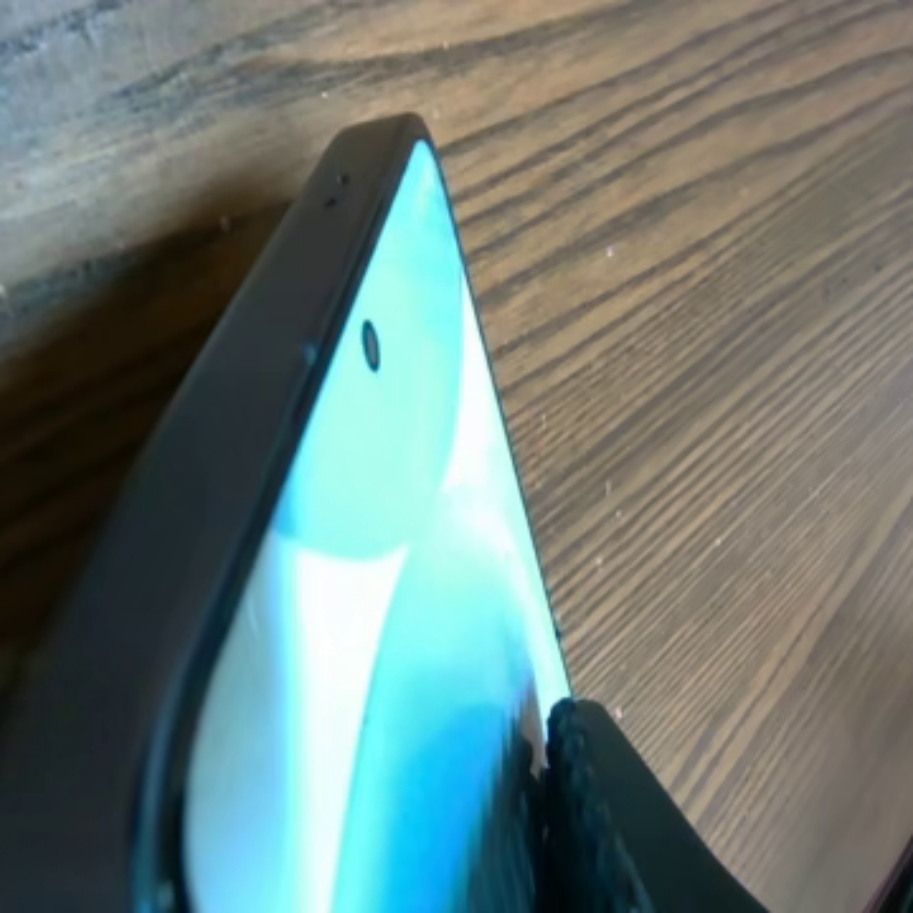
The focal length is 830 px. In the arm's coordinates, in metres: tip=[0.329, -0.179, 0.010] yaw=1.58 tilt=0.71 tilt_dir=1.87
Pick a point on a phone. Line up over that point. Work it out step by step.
Phone: at (313, 528)
Where the gripper would land: (417, 749)
Gap right in the picture ≈ -0.022 m
Gap up in the picture ≈ 0.036 m
Picture right, in the arm's axes = (cos(yaw), sin(yaw)) = (cos(1.58), sin(1.58)) = (-0.009, 1.000)
Picture up, in the arm's axes = (-sin(yaw), cos(yaw)) = (-1.000, -0.009)
Move = gap right * picture right + gap up * picture up = -0.022 * (-0.009, 1.000) + 0.036 * (-1.000, -0.009) = (-0.036, -0.022) m
Target = tip + move = (0.329, -0.179) + (-0.036, -0.022) = (0.293, -0.201) m
Length of the move = sqrt((-0.036)^2 + (-0.022)^2) = 0.042 m
Lined up before the move (within 0.02 m)? 0.042 >= 0.02, so no
